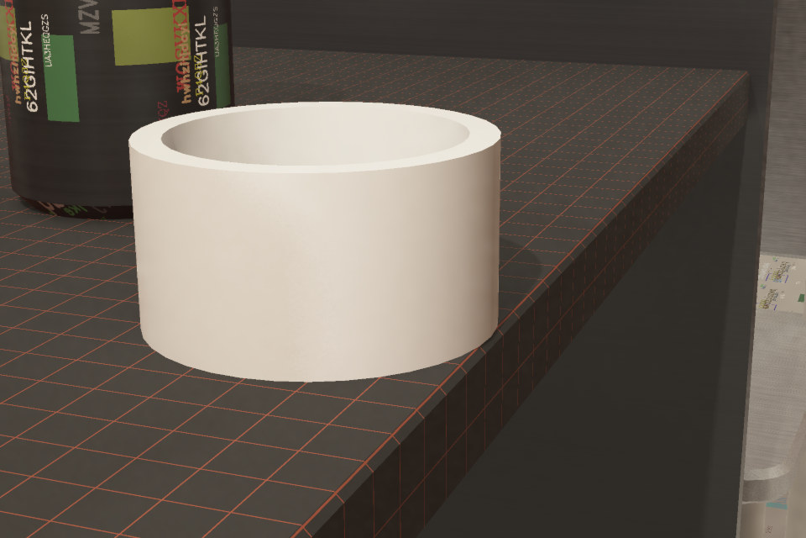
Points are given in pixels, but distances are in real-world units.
Quick check: how far is the spot at (96, 133) from the spot at (145, 160)?

0.128 m

How far away from the viewer does the spot at (54, 397) sit?

0.300 m

I need to know: is the spot at (107, 51) nearer the camera than the spot at (285, 203) is? Yes or no?

No

Between the spot at (211, 173) and the spot at (96, 133), which is at greater depth?

The spot at (96, 133)

the depth at the spot at (169, 468)?

0.264 m

What distance is there between the spot at (169, 468) and the spot at (285, 203)?

0.065 m

